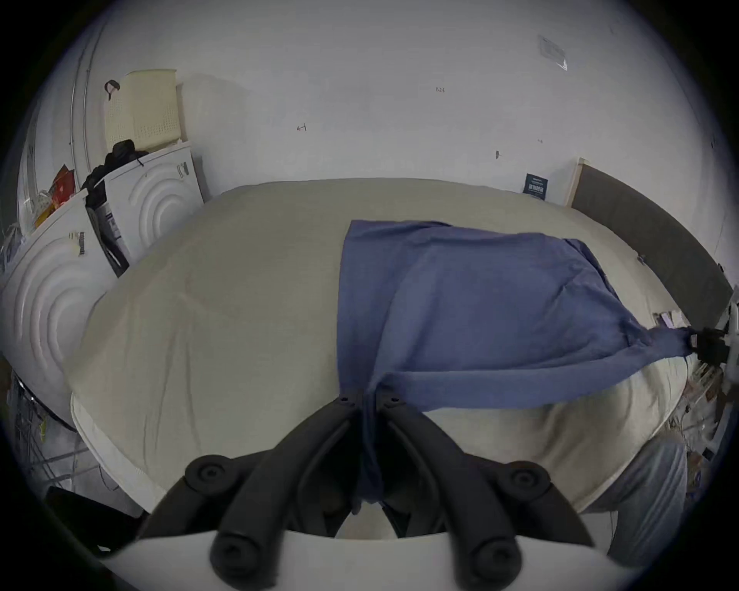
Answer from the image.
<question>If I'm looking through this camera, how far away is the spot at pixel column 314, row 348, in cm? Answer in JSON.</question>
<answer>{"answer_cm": 25}</answer>
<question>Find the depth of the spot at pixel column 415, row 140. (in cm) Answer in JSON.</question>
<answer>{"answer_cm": 85}</answer>
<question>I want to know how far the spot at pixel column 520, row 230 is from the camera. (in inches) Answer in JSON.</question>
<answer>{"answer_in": 20}</answer>
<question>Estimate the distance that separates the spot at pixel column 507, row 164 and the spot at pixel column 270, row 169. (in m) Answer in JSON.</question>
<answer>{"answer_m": 1.26}</answer>
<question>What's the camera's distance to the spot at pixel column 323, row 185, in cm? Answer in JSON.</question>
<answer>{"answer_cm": 83}</answer>
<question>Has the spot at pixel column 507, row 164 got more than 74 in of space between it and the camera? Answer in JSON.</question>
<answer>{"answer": false}</answer>
